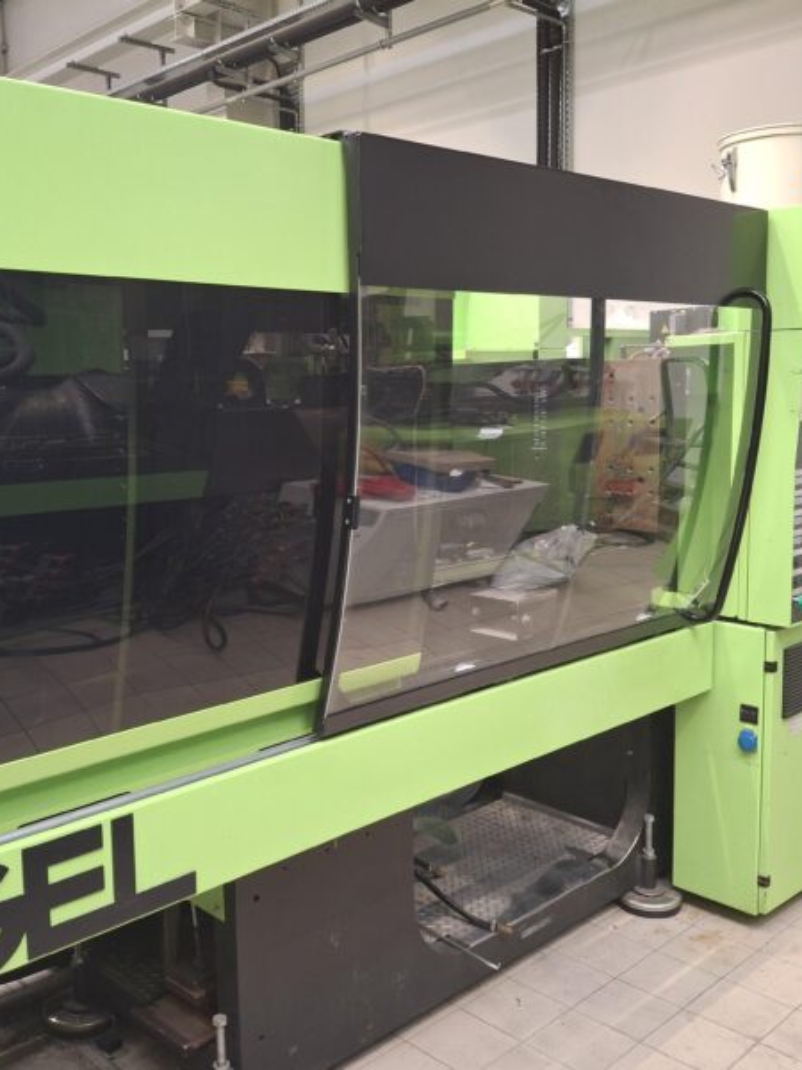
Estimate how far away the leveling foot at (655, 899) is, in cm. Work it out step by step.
Edge pixels: (620, 905), (683, 900)
True size ≈ 19.3 cm
Size in the image = √((683 - 620)² + (905 - 900)²) = 63 px
Focal length ≈ 1030 px
Depth = focal length × true size / size in the image = 1030 × 19.3 / 63 = 315.5 cm
